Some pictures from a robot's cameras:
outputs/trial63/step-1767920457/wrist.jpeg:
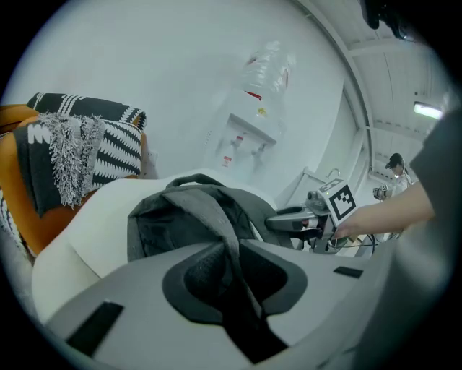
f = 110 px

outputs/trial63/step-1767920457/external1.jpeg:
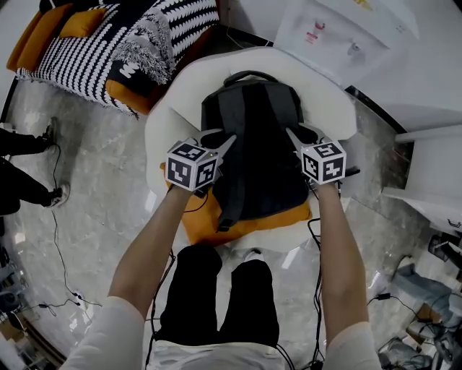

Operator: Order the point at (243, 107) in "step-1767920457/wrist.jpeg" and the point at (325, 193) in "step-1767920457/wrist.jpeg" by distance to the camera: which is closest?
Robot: The point at (325, 193) in "step-1767920457/wrist.jpeg".
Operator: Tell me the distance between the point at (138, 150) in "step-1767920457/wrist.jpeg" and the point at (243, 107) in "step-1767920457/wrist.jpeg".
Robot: About 49.5 centimeters.
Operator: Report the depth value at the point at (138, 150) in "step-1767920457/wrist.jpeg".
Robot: About 40.9 centimeters.
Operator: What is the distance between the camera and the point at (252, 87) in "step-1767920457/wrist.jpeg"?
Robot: About 39.4 centimeters.
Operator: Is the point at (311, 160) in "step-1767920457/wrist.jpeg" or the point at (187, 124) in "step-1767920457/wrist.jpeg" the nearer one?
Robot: The point at (187, 124) in "step-1767920457/wrist.jpeg".
